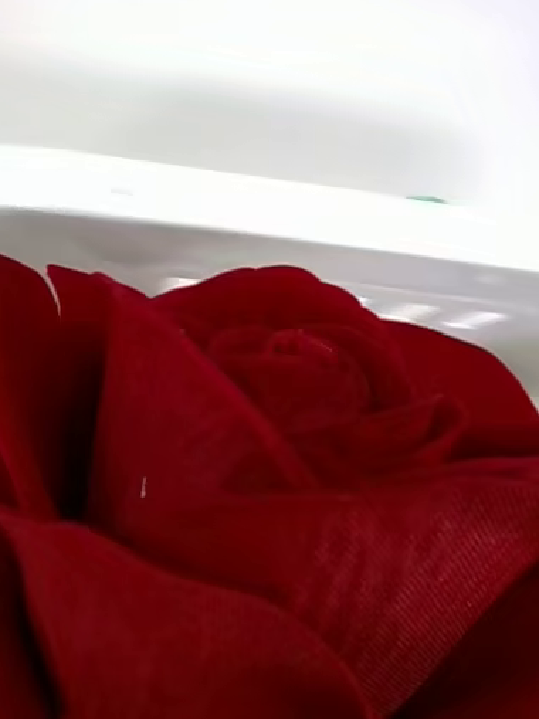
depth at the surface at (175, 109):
252 millimeters
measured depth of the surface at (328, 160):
267 millimeters
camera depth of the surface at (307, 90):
267 millimeters
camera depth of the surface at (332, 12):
271 millimeters
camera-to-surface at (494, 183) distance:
286 millimeters
